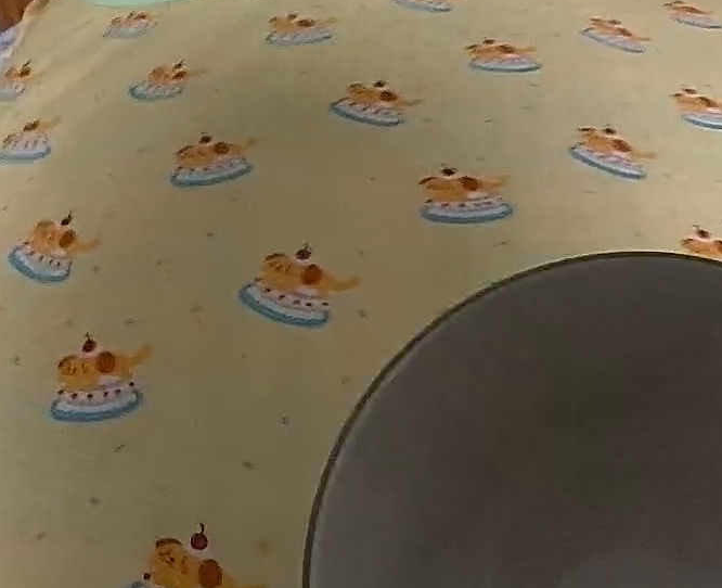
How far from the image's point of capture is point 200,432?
21.8 centimetres

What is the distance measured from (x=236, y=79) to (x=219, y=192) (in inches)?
3.36

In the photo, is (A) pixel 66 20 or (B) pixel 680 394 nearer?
(B) pixel 680 394

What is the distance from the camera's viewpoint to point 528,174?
11.28 inches

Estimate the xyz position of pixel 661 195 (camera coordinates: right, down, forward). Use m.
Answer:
(0.133, -0.049, 0.280)

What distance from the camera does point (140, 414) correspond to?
22.3cm

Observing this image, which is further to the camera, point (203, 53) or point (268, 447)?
point (203, 53)

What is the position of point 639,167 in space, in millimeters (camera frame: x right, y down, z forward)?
(127, -64, 292)

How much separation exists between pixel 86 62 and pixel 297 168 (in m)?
0.176

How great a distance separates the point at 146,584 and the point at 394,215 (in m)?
0.168

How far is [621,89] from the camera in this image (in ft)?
1.080

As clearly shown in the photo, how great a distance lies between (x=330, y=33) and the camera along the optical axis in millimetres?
361

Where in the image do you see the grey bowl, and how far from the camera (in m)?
[622, 549], 0.128 m

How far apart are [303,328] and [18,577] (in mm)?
134

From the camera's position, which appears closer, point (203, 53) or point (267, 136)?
point (267, 136)

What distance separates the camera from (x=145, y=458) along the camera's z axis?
21.3 centimetres

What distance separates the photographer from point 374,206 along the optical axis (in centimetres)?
27.6

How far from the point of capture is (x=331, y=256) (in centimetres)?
26.1
